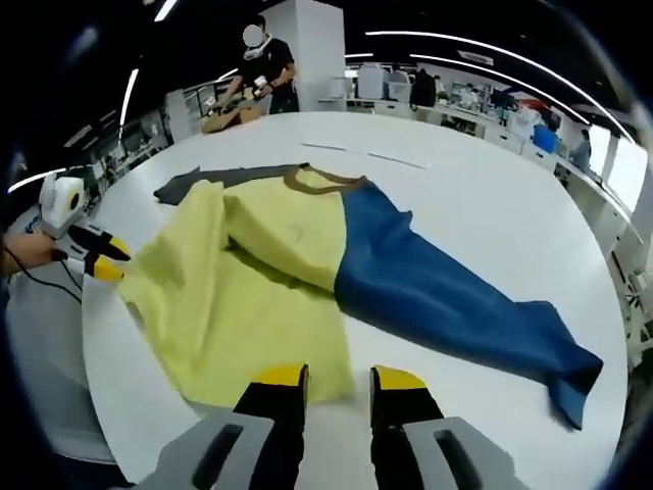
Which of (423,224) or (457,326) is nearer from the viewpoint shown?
(457,326)

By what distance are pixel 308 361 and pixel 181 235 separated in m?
0.145

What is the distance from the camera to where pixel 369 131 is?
527 millimetres

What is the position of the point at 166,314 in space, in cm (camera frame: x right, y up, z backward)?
(-14.4, -4.3, -14.1)

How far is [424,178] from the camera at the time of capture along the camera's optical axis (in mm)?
299

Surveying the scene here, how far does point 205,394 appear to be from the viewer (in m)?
0.101

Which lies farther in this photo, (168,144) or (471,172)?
(168,144)

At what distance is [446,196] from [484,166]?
0.777 ft

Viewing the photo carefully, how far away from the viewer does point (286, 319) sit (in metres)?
0.140

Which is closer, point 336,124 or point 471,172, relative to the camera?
point 471,172

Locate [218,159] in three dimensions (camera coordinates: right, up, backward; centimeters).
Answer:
(-30.2, 27.3, -45.6)

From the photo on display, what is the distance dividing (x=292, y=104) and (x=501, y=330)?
5.822 feet

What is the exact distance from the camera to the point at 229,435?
0.152 feet

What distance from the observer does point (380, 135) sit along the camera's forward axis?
49.4 centimetres

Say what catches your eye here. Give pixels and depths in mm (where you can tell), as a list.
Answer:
- person (267, 65)
- brown collar (321, 182): 289 mm
- grey sleeve (178, 189): 340 mm
- blue sleeve (449, 296): 148 mm

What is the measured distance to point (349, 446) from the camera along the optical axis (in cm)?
8.8

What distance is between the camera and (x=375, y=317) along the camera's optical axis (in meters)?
0.148

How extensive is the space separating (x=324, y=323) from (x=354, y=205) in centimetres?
14.4
